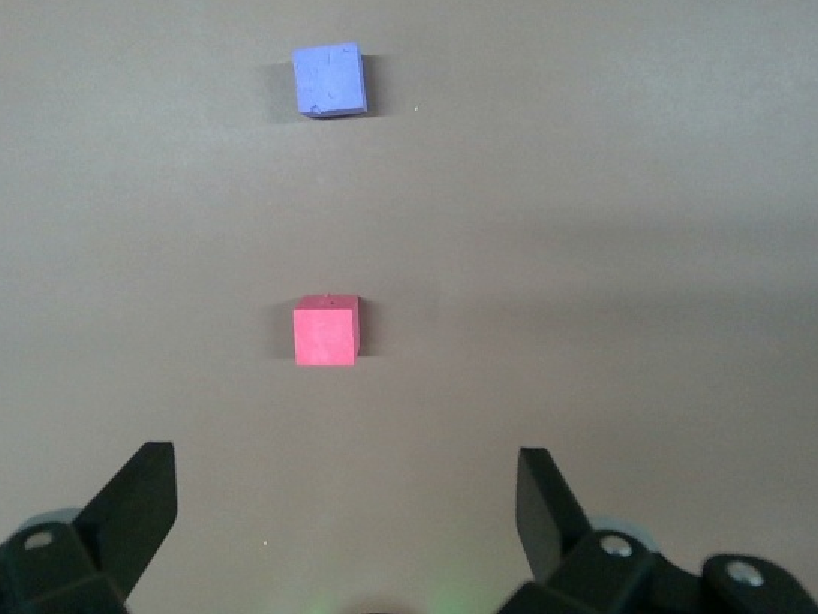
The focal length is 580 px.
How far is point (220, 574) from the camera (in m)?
0.70
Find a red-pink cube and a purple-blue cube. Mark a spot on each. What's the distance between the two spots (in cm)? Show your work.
Red-pink cube: pixel (324, 318), depth ≈ 58.1 cm
Purple-blue cube: pixel (330, 83), depth ≈ 54.1 cm
Gap in the image plane ≈ 22.3 cm
Depth gap = 58.1 − 54.1 = 4.0 cm
Straight-line distance = √(gap in the image plane² + depth gap²) = √(22.3² + 4.0²) = 22.7 cm
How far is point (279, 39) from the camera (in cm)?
59.2
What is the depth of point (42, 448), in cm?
68.0
